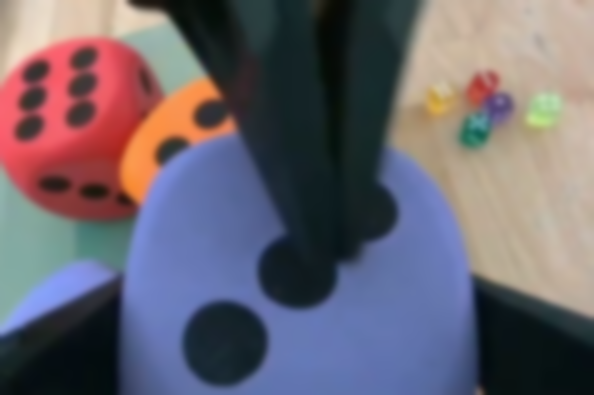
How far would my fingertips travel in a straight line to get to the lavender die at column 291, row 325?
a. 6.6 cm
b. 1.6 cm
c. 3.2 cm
c
